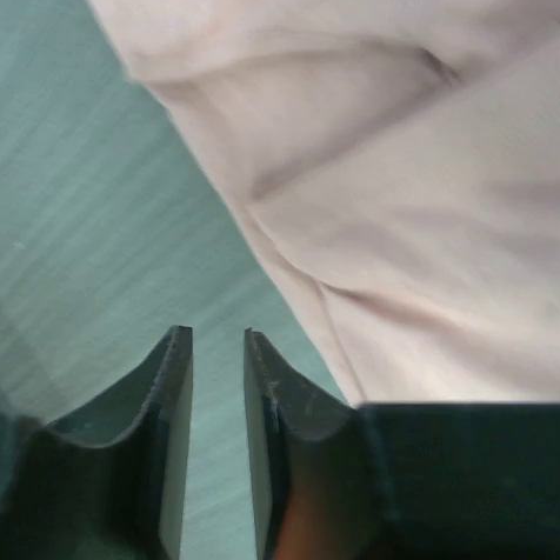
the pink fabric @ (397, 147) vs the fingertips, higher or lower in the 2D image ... higher
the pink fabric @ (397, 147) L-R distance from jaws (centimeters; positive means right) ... 7.1
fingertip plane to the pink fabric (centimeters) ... 7.5
